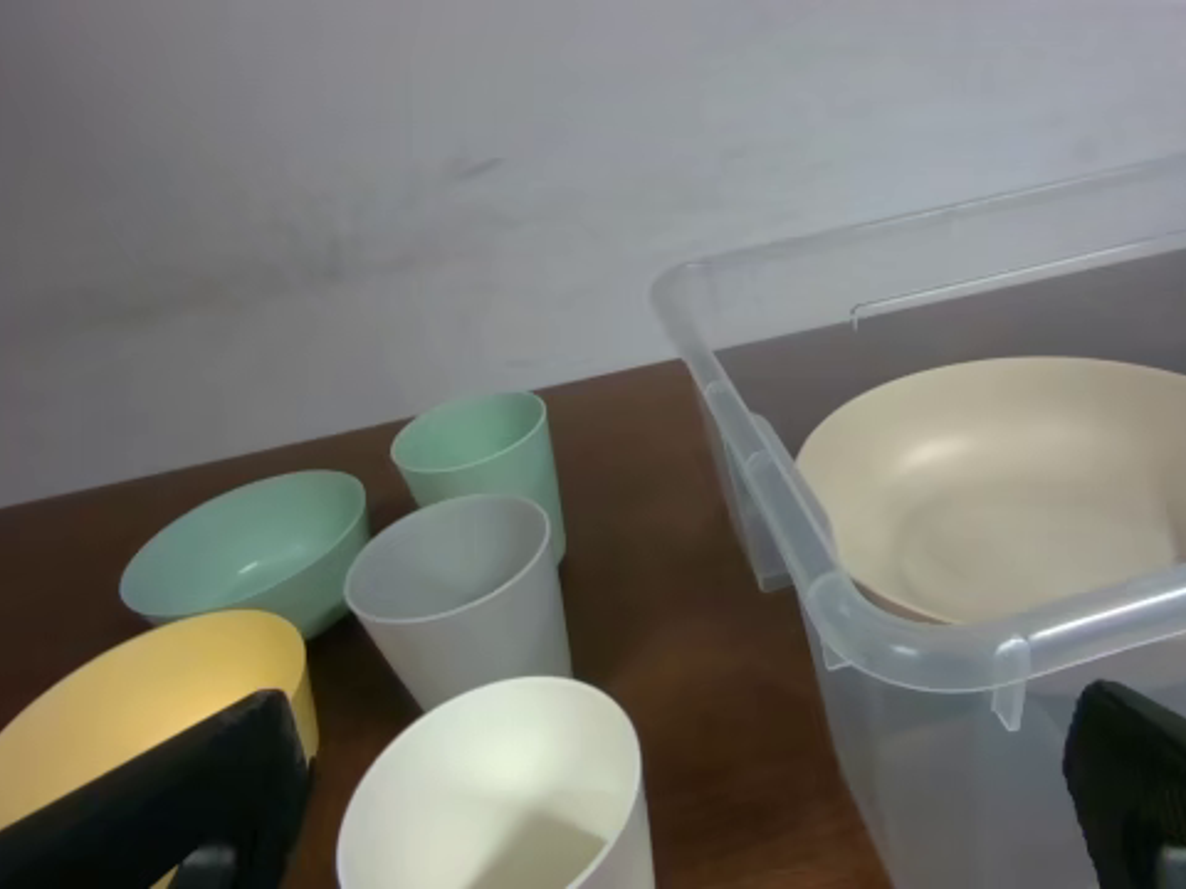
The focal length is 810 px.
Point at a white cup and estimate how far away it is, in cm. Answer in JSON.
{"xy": [453, 581], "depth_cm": 33.3}
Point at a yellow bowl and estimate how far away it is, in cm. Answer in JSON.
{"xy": [201, 663], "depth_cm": 34.0}
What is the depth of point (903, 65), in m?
0.568
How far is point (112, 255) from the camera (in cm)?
53.9
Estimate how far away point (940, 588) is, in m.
0.338
